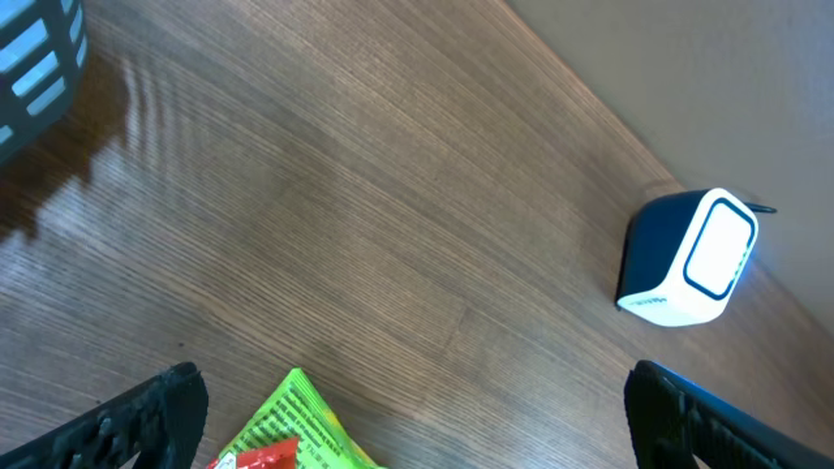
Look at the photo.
* **jaw alignment to the pale green packet (millimeters; use signs: + is left and down):** [68, 118]
* **remaining gripper advance to the pale green packet (millimeters):** 94
